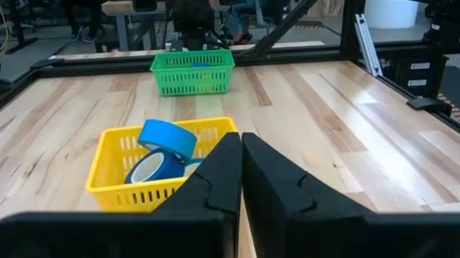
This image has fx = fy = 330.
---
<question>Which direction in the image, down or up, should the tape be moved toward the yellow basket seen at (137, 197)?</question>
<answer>down</answer>
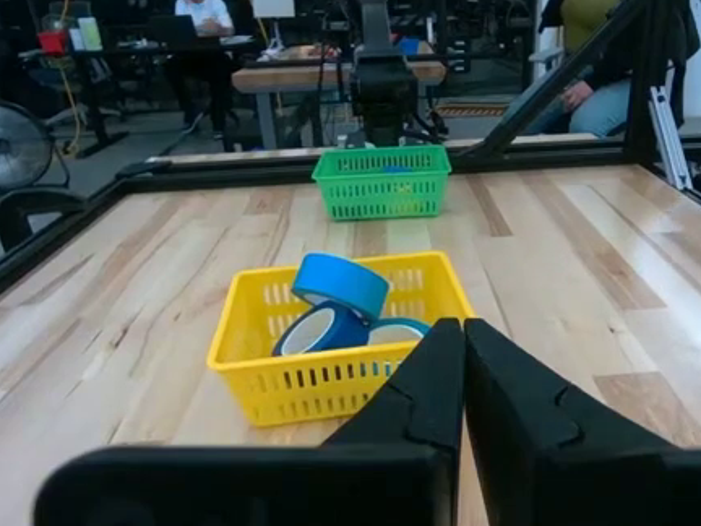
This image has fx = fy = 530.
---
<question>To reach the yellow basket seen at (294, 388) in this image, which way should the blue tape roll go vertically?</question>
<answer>down</answer>
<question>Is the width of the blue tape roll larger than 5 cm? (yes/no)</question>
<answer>No</answer>
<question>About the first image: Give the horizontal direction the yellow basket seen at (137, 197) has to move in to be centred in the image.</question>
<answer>right</answer>
